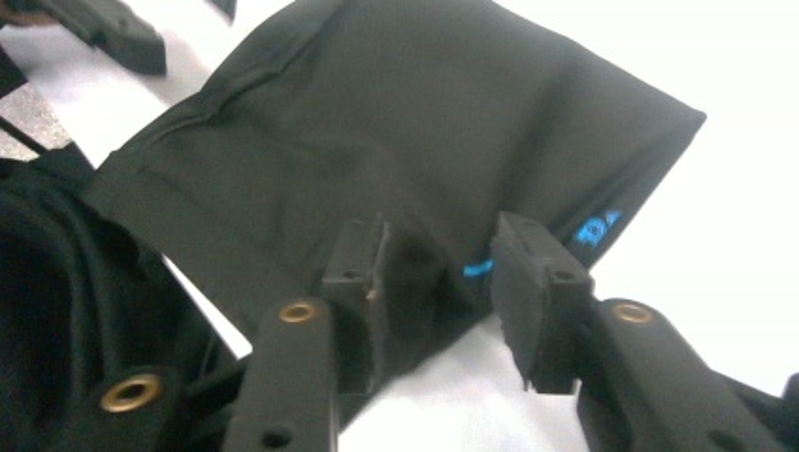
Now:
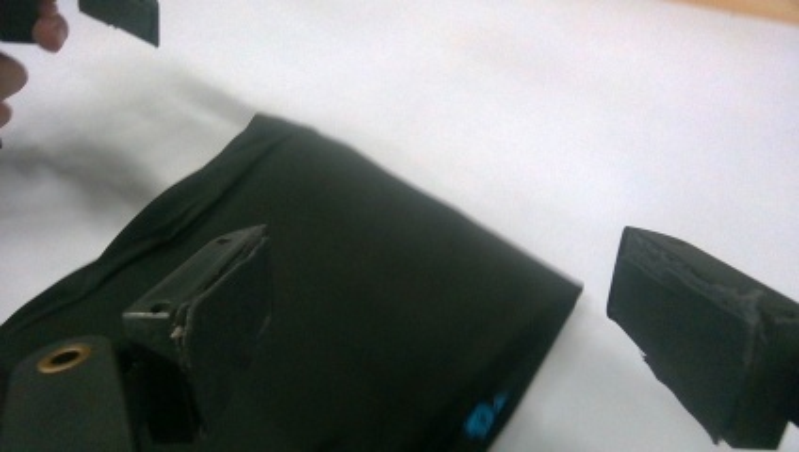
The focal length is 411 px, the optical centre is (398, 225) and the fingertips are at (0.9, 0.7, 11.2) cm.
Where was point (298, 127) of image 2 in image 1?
out of view
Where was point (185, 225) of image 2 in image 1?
[293, 55]
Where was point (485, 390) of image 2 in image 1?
[597, 207]
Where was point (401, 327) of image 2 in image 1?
[510, 149]
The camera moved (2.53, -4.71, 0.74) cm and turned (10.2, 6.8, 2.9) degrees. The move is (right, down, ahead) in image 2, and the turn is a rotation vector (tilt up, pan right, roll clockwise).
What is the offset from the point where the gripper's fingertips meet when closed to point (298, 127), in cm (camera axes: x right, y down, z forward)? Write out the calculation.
Match in image 1: out of view, so can't triangulate
Estimated depth ≈ 26.8 cm
Right of the camera = (x - centre x) * depth / focal length = (298 - 398) * 26.8 / 411 = -6.5 cm
Down from the camera = (y - centre y) * depth / focal length = (127 - 225) * 26.8 / 411 = -6.4 cm
From the fingertips = (right, down, depth) - fingertips = (-6.5, -6.4, 26.8) - (0.9, 0.7, 11.2) = (-7.4, -7.1, 15.6) cm
Between the fingers? no
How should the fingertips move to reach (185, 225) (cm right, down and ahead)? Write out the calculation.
Match in image 1: (293, 55)
Lens distortion: small
With the camera's turn undone = (293, 55) rotated by (-10.2, -6.8, -2.9) degrees = (240, 137)
Shift in y = 137 - 225 = -88 px
Pixels from centre = 137 - 225 = -88 px
Depth = (focal length * move down - pixels from centre * move ahead) / shift = (411 * (-4.71) - (-88) * 0.74) / (-88) = (-1935.81 - (-65.12)) / (-88) = -1870.69 / (-88) = 21.3 cm
Right of the camera = (x - centre x) * depth / focal length = (185 - 398) * 21.3 / 411 = -11.0 cm
Down from the camera = (y - centre y) * depth / focal length = (225 - 225) * 21.3 / 411 = 0.0 cm
From the fingertips = (right, down, depth) - fingertips = (-11.0, 0.0, 21.3) - (0.9, 0.7, 11.2) = (-11.9, -0.7, 10.1) cm
Between the fingers? no
